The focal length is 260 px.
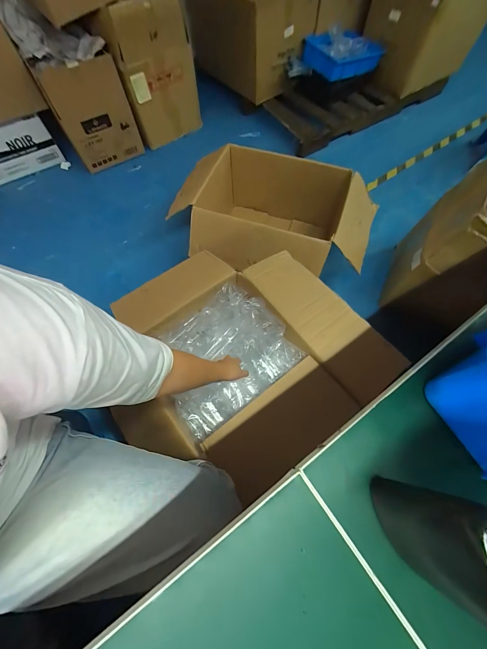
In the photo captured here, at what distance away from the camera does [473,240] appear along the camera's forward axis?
26.75 inches

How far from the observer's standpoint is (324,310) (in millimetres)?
741

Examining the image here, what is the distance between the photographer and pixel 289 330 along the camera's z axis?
73.7 cm

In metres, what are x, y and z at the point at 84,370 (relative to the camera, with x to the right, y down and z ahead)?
(-0.149, 0.042, 0.246)

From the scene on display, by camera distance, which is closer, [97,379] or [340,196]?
[97,379]

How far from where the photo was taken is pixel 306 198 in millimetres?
1145

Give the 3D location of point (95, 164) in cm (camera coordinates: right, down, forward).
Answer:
(-79.2, -86.0, 140.2)

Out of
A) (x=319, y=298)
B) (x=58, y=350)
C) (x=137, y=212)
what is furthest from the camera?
(x=137, y=212)

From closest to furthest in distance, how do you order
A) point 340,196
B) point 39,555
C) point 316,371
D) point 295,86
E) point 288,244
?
point 39,555 → point 316,371 → point 288,244 → point 340,196 → point 295,86

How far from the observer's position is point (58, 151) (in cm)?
142.9

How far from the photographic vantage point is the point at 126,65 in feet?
4.41

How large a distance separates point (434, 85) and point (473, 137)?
40.6 cm

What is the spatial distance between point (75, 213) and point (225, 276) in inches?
49.20

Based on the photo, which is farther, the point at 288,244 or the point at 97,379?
the point at 288,244

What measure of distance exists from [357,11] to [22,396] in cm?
227.2

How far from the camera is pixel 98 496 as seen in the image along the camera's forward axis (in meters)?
0.34

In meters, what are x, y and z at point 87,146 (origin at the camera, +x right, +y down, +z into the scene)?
(-0.796, -0.913, 1.335)

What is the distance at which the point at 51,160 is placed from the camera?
1449 mm

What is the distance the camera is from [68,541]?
320 mm

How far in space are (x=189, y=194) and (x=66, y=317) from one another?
112.9cm

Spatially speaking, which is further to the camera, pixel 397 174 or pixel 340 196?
pixel 397 174

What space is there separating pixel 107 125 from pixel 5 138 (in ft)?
1.63

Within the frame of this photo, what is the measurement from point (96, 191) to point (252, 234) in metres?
1.14
